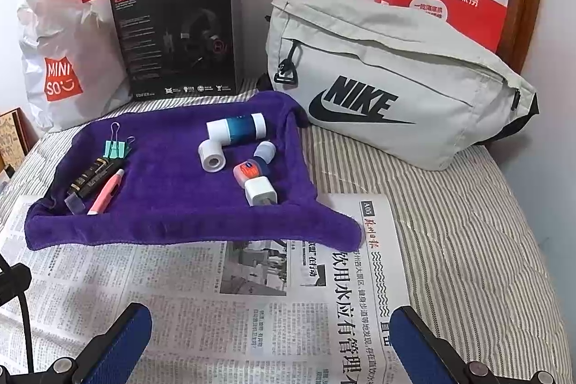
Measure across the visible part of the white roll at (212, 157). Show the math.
True size ≈ 4.2 cm
Edge pixels: (207, 139), (216, 172)
Size in the image = √((216 − 207)² + (172 − 139)²) = 34 px
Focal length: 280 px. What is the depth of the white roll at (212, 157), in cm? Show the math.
Depth = focal length × true size / size in the image = 280 × 4.2 / 34 = 34.6 cm
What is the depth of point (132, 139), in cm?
38.4
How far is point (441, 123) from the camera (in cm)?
28.8
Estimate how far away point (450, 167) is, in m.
0.365
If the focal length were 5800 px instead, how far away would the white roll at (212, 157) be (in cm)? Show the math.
Depth = focal length × true size / size in the image = 5800 × 4.2 / 34 = 716.5 cm
